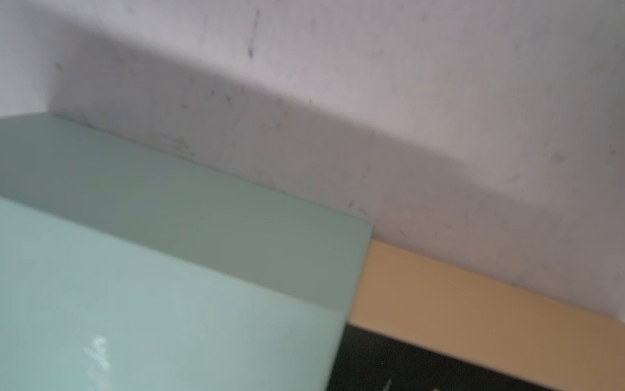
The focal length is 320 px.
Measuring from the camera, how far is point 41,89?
9.0 cm

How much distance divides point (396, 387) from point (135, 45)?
3.97 inches

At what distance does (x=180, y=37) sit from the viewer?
0.078 metres

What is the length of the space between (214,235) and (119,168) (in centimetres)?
3.0

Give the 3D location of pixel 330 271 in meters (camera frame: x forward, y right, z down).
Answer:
(0.064, 0.004, 0.015)

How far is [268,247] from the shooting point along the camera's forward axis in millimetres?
66

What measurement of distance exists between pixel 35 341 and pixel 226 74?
7.1 centimetres

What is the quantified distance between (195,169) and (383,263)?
5.2 centimetres

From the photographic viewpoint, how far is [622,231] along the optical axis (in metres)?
0.069

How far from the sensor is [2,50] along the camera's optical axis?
89 millimetres

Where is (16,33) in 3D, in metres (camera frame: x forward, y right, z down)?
(0.087, -0.069, -0.034)

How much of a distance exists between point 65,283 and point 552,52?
0.342 feet

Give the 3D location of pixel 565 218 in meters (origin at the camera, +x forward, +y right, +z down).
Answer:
(0.071, 0.060, 0.005)

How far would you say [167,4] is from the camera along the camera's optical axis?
76 mm

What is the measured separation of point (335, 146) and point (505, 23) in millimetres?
40

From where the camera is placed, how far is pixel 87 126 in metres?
0.091

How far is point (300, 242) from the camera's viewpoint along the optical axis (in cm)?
7.0

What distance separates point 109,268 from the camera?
62 millimetres
